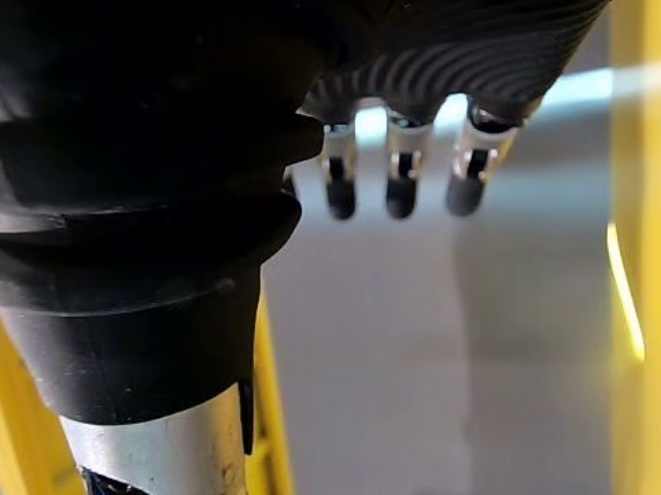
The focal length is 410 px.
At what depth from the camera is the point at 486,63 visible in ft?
0.30

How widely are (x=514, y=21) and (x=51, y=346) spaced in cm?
10.0

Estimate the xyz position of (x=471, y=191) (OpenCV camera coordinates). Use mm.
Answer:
(61, -24, 178)

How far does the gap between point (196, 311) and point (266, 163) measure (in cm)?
2.6

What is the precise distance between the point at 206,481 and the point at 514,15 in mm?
109

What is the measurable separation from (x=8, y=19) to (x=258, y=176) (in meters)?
0.03

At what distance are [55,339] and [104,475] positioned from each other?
2.8 centimetres

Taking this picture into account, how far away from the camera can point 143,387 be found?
69mm

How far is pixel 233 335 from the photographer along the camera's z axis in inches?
2.92

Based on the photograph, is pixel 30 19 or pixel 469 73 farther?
pixel 469 73

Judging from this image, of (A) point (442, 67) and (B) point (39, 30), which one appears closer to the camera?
(B) point (39, 30)

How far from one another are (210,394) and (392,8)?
0.07 metres

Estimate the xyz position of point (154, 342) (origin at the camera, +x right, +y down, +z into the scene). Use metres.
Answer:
(-0.028, 0.015, 0.066)

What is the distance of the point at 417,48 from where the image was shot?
0.09 metres

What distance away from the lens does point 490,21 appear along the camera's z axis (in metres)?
0.08

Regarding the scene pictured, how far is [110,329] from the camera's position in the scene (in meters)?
0.06

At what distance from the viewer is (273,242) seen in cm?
6.8

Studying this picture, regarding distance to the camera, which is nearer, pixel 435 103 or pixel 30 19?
pixel 30 19

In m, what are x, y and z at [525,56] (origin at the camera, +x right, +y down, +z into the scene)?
(0.043, -0.042, 0.091)

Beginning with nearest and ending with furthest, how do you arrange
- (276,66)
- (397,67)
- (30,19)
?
(30,19) → (276,66) → (397,67)

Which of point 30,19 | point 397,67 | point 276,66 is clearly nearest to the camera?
point 30,19

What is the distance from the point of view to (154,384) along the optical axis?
2.74 inches

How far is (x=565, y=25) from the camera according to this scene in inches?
3.21
